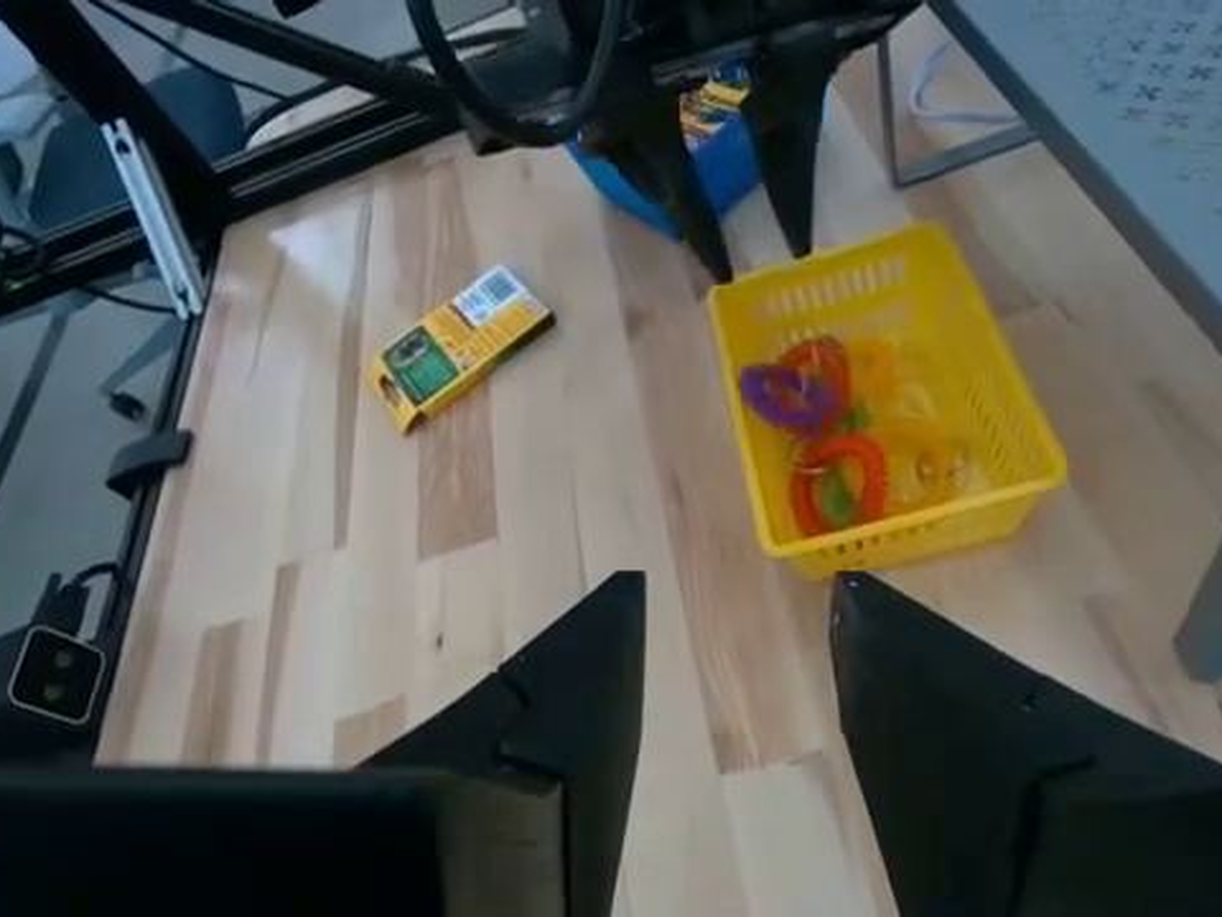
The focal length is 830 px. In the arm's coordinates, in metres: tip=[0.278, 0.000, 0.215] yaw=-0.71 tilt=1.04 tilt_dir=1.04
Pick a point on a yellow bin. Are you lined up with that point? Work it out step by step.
Yellow bin: at (889, 289)
Spot straight below the gripper: (883, 904)
Offset right in the picture ≈ 0.047 m
Offset up in the picture ≈ 0.259 m
Picture right, in the arm's axes = (cos(yaw), sin(yaw)) = (cos(-0.71), sin(-0.71)) = (0.758, -0.652)
Picture up, in the arm's axes = (-sin(yaw), cos(yaw)) = (0.652, 0.758)
Move = offset right × picture right + offset up × picture up = 0.047 × (0.758, -0.652) + 0.259 × (0.652, 0.758) = (0.204, 0.166) m
Goal = tip + move = (0.278, 0.000) + (0.204, 0.166) = (0.482, 0.166) m
Length of the move = √(0.204² + 0.166²) = 0.263 m
Lined up (within 0.02 m)? 0.263 ≥ 0.02, so no
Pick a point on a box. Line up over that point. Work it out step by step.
Box: at (474, 329)
Spot straight below the gripper: (883, 904)
Offset right in the picture ≈ -0.195 m
Offset up in the picture ≈ 0.322 m
Picture right, in the arm's axes = (cos(yaw), sin(yaw)) = (cos(-0.71), sin(-0.71)) = (0.758, -0.652)
Picture up, in the arm's axes = (-sin(yaw), cos(yaw)) = (0.652, 0.758)
Move = offset right × picture right + offset up × picture up = -0.195 × (0.758, -0.652) + 0.322 × (0.652, 0.758) = (0.062, 0.371) m
Goal = tip + move = (0.278, 0.000) + (0.062, 0.371) = (0.340, 0.371) m
Length of the move = √(0.062² + 0.371²) = 0.376 m
Lined up already (within 0.02 m)? 0.376 ≥ 0.02, so no
